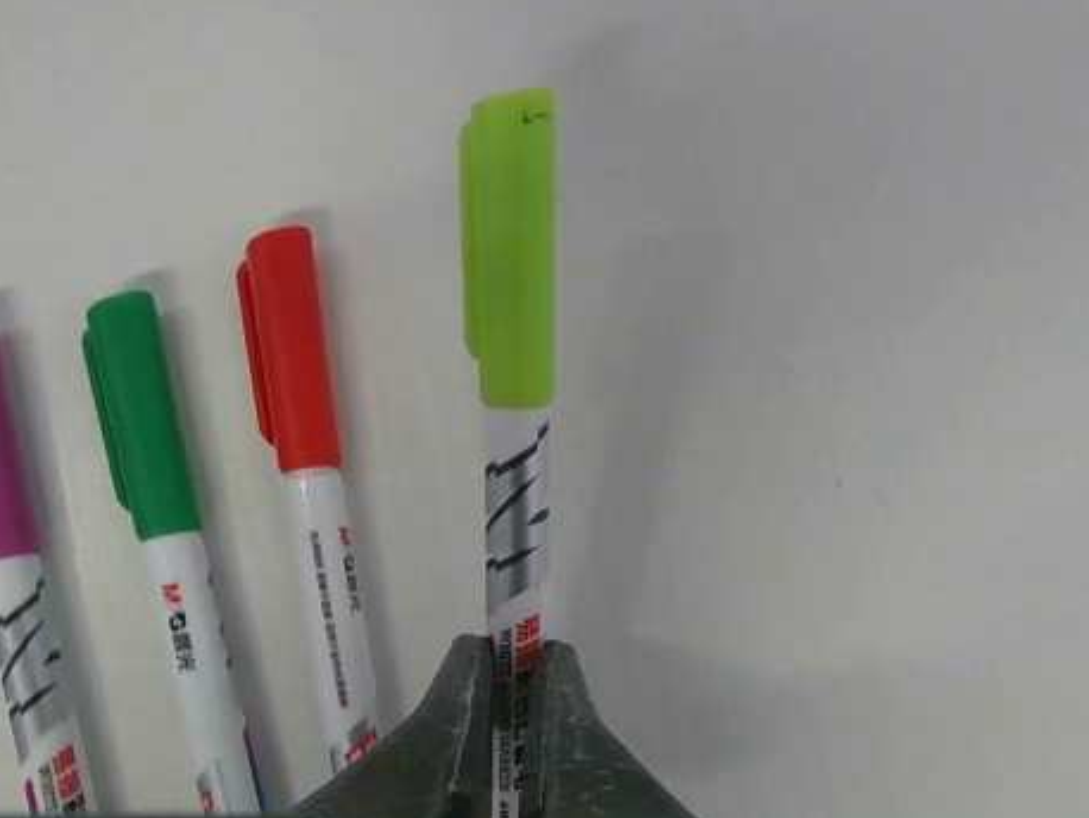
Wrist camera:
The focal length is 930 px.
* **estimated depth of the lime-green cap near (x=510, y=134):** 0.113 m
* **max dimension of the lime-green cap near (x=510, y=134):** 0.039 m
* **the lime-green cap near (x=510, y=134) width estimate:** 0.012 m
